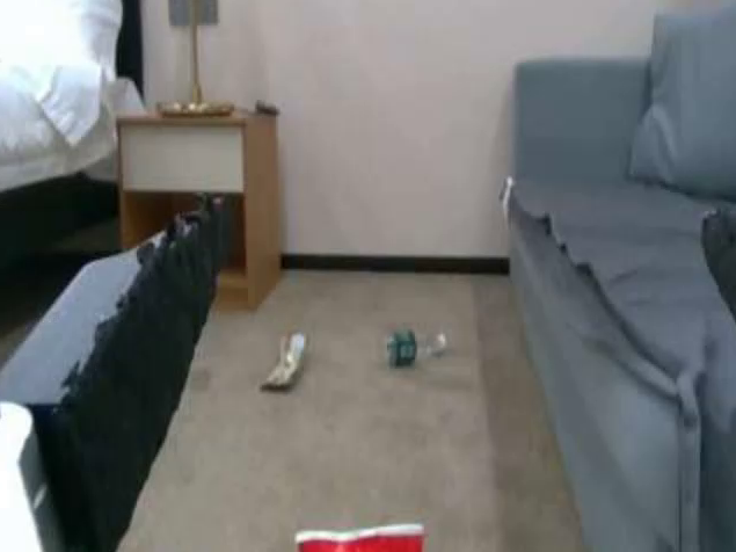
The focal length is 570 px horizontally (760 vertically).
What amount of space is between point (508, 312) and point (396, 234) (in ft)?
1.701

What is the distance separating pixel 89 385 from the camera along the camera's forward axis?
67 mm

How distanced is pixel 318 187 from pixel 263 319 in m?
0.506

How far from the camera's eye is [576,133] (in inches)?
69.47

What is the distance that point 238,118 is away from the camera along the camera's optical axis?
1.676m

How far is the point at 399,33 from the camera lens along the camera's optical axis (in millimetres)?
1940

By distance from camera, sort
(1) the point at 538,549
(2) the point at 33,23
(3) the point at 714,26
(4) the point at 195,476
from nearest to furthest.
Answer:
(1) the point at 538,549 → (4) the point at 195,476 → (3) the point at 714,26 → (2) the point at 33,23

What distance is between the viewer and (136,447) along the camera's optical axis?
0.076 m

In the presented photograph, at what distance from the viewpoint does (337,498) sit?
989mm

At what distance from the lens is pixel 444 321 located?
1.669m

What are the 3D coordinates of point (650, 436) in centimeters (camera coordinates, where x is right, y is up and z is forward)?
(27.8, -11.8, 53.9)

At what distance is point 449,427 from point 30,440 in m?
1.151

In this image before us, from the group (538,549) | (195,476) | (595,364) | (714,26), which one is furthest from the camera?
(714,26)

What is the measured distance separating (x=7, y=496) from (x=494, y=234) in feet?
6.633

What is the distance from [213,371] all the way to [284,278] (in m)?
0.651

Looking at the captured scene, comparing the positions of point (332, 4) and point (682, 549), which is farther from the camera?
point (332, 4)

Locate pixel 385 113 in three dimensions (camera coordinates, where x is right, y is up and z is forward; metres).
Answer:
(0.066, 0.439, 1.995)

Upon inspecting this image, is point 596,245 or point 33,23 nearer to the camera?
point 596,245

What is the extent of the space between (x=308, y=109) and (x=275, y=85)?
13.7 centimetres

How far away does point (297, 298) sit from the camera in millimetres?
1872

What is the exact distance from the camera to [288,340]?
4.851 ft

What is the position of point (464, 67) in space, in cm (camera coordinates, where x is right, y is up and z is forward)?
(34.1, 55.1, 192.9)
